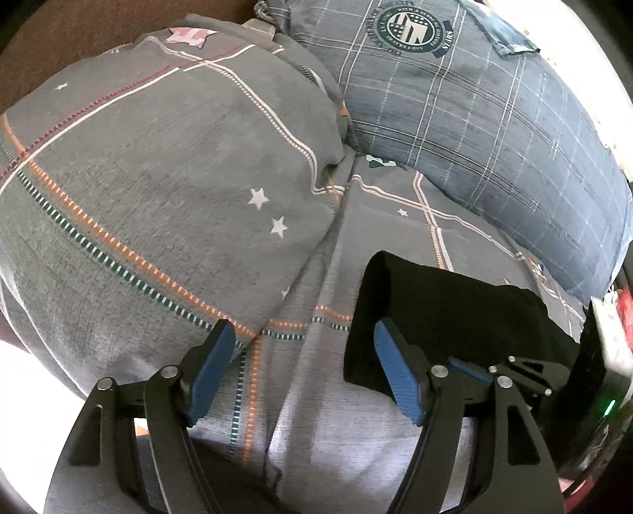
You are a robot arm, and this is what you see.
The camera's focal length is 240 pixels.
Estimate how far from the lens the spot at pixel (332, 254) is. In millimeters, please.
Somewhere near 216 mm.
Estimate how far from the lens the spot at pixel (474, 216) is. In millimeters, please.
Somewhere near 388 mm.
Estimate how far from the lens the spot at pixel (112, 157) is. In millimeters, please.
Somewhere near 96 mm.
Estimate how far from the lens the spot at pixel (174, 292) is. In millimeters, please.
Somewhere near 111 mm.
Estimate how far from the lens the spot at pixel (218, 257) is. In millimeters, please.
Somewhere near 136 mm.
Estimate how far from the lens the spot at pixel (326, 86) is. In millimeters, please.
Somewhere near 294 mm.
